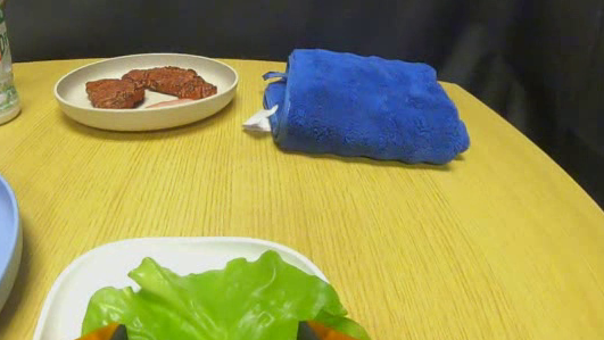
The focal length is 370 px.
the white tray seen at (106, 275) camera range:
169 mm
lens-to-folded blue towel seen at (367, 105) distance:
312 mm
larger camera distance pixel (287, 137) or pixel (1, 191):
pixel (287, 137)
depth reading for pixel (402, 51):
722 mm
farther object (pixel (158, 42) | pixel (184, 127)):
pixel (158, 42)
closer: pixel (313, 130) or pixel (97, 23):
pixel (313, 130)
